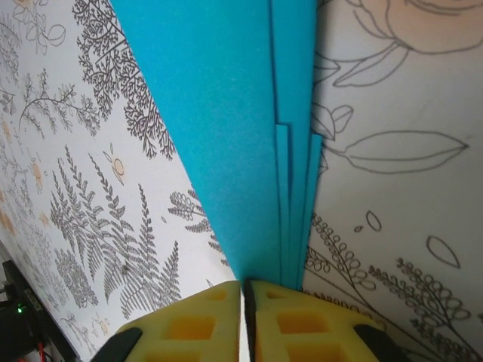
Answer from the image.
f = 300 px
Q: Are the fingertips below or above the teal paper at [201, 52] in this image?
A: below
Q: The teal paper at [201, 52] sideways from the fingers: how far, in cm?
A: 1.1 cm left
